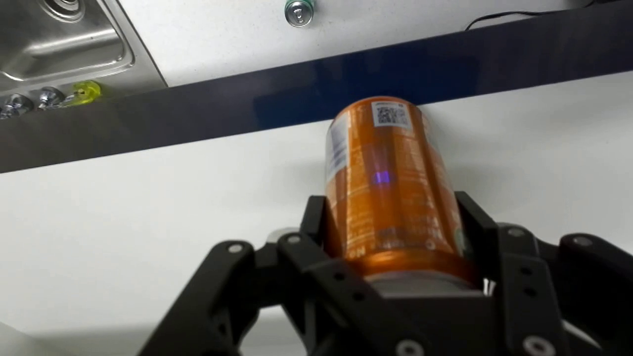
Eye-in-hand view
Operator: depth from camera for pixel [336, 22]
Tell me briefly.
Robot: About 0.817 m.
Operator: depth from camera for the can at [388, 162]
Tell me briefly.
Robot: About 0.146 m.
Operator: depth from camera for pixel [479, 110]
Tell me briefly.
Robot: About 0.194 m.
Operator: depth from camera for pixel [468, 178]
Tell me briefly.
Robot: About 0.228 m.
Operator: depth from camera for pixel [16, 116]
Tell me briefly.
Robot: About 0.284 m.
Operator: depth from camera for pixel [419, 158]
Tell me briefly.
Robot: About 0.151 m.
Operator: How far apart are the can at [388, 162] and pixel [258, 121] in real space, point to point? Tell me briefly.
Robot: Around 0.095 m, point to point.
